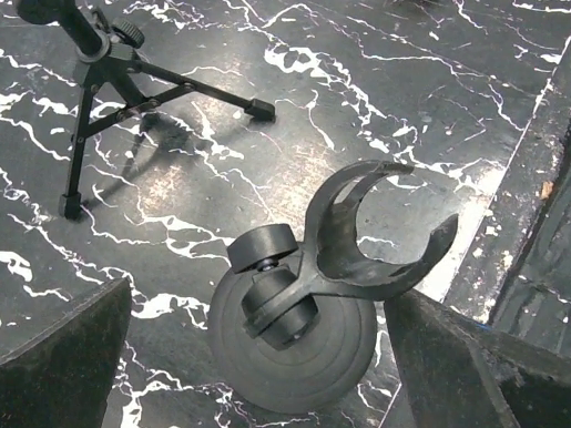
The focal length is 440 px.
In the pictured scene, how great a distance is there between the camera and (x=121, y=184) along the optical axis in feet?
1.100

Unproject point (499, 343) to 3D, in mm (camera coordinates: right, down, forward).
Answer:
(45, 27, 92)

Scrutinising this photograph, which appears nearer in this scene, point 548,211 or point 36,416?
point 36,416

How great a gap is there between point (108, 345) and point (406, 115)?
278mm

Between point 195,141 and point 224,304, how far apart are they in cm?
12.8

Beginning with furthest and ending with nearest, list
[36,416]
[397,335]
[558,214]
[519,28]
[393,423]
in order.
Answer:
[519,28]
[558,214]
[393,423]
[397,335]
[36,416]

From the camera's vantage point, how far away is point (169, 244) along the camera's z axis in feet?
1.054

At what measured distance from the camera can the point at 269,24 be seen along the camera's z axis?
0.360 metres

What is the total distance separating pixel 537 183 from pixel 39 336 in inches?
13.14

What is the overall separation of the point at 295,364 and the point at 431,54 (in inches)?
9.99

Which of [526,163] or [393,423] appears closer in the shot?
[393,423]

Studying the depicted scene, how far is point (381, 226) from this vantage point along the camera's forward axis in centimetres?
31.5

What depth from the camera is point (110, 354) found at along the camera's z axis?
12.4 centimetres

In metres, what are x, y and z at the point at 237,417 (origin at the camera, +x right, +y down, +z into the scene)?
(-0.033, 0.140, 0.289)

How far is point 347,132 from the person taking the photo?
33.4 cm

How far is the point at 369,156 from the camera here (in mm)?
328

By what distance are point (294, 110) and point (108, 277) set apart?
191mm

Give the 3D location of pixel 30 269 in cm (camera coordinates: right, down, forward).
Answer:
(-19.8, 4.3, 32.3)

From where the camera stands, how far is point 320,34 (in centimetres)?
35.5

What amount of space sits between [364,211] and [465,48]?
151 millimetres

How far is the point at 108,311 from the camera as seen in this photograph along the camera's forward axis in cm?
12.4

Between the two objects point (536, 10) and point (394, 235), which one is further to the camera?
point (536, 10)

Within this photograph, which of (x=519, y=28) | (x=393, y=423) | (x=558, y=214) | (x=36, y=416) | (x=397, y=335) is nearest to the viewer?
(x=36, y=416)
